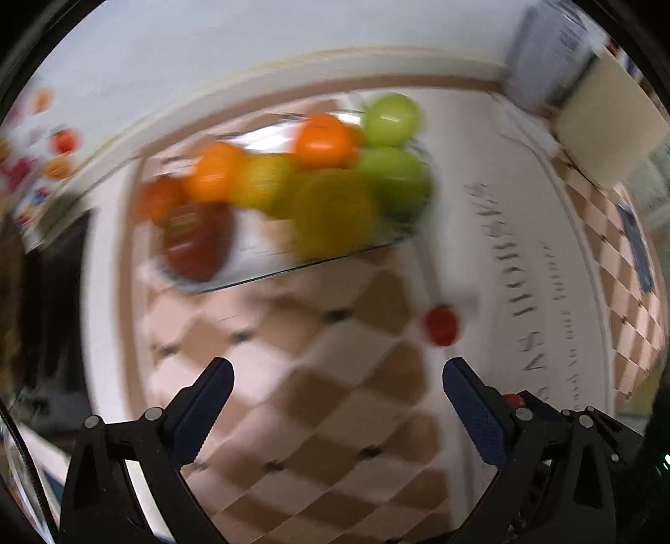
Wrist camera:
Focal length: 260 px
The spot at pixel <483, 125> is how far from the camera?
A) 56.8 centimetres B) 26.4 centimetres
B) 26.4 centimetres
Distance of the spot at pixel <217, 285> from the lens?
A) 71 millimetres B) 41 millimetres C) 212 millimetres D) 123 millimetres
C) 212 millimetres
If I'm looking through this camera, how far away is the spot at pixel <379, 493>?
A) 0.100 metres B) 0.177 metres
B) 0.177 metres
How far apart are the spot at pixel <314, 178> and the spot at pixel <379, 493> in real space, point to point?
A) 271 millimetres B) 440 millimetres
A) 271 millimetres
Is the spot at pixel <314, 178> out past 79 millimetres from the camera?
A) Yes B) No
A) Yes
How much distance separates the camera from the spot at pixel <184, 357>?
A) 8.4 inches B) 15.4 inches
A) 8.4 inches
